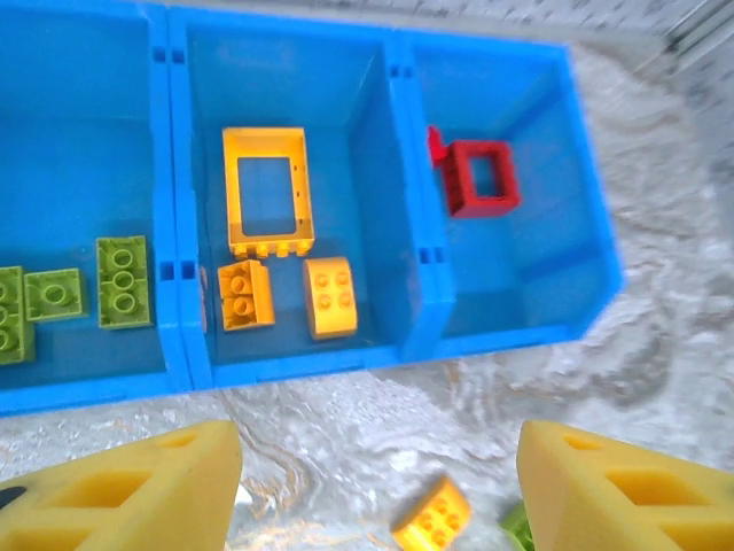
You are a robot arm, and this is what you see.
Measure the small green brick at <120, 255> for me, longest side. Give it in cm. No need to be exact.
Around 6cm long.
Roughly how far is the small green brick at <120, 255> from the smaller orange brick at <431, 525> in the actual scene? Give it in cm. No need to be exact.
The distance is about 30cm.
